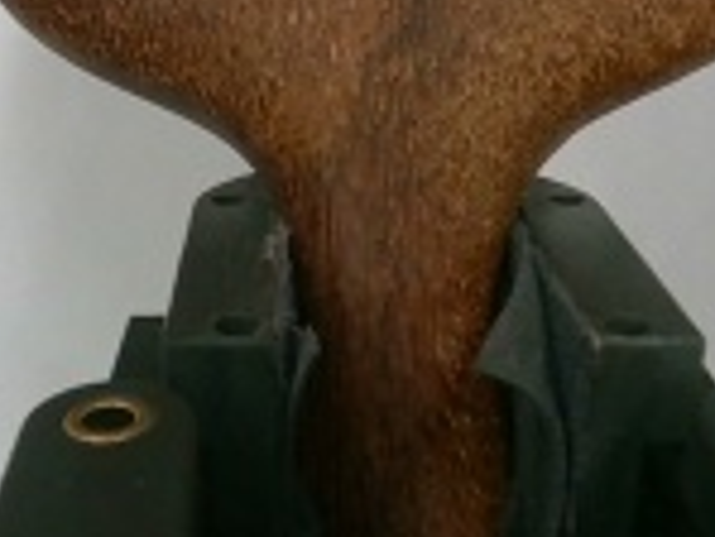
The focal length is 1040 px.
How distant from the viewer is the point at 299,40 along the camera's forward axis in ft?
0.31

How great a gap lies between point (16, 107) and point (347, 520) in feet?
0.45

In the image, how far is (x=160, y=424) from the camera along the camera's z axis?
74 mm

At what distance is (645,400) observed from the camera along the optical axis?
0.08 m

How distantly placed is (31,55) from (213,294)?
5.33 inches

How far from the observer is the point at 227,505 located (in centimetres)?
7.9

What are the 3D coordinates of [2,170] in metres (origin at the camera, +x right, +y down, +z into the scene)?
(-0.067, -0.019, 0.194)

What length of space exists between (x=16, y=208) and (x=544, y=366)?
13.3 centimetres

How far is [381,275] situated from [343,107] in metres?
0.02

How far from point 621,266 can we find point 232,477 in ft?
0.12

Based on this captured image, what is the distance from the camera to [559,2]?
0.10 meters

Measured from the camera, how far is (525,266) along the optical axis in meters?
0.09

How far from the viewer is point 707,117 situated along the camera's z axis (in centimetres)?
18.9

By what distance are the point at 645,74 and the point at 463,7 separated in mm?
18

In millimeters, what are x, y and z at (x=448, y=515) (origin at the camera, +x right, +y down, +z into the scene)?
(8, 21, 88)

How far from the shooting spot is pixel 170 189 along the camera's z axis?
0.19 m

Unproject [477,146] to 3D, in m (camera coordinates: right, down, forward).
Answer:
(0.011, -0.011, 0.094)

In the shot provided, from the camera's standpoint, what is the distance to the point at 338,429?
90mm
